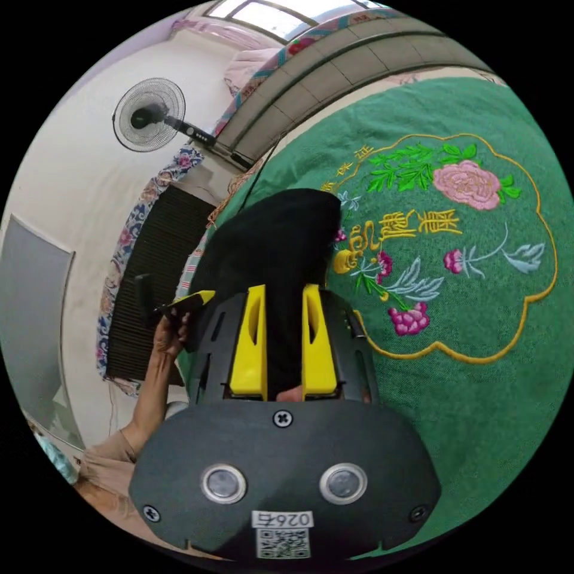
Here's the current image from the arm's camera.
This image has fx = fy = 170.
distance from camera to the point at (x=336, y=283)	17.4 cm
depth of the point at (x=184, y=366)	52.8 cm
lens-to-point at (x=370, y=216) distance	15.7 cm
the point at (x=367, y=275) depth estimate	14.7 cm
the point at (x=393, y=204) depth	13.8 cm
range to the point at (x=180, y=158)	88.7 cm
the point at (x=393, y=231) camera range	13.4 cm
